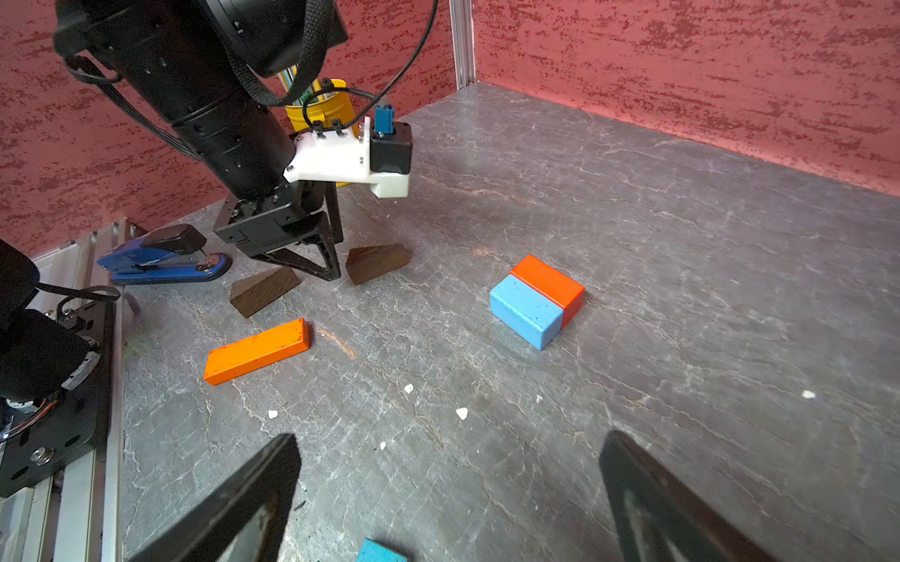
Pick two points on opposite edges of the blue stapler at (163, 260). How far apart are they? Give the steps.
Physical size ~ 6.8 cm
Edge pixels: (162, 227), (165, 283)
Size in the image = sqrt((165 - 162)**2 + (283 - 227)**2) = 56 px
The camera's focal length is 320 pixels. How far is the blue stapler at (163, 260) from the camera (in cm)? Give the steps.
Distance from the camera = focal length * physical size / size in the image = 320 * 6.8 / 56 = 38.9 cm
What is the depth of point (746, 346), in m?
0.247
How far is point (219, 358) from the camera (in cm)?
29.1
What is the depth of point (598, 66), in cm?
52.1
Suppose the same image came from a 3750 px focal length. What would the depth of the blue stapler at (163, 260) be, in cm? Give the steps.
Distance from the camera = focal length * physical size / size in the image = 3750 * 6.8 / 56 = 455.4 cm
